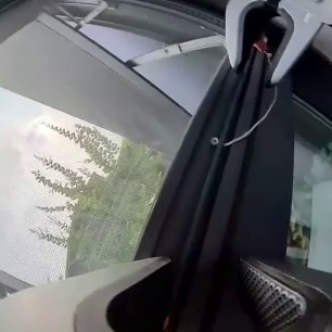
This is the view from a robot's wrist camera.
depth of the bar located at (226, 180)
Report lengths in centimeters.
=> approximately 11.0 cm
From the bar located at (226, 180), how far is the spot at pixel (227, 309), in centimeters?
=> approximately 8.9 cm
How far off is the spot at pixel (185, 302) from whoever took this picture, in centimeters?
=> approximately 8.2 cm
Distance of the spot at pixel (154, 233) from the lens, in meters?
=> approximately 0.101 m
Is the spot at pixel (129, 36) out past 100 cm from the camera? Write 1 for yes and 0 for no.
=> 0
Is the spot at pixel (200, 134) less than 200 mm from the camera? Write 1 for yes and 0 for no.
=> 1
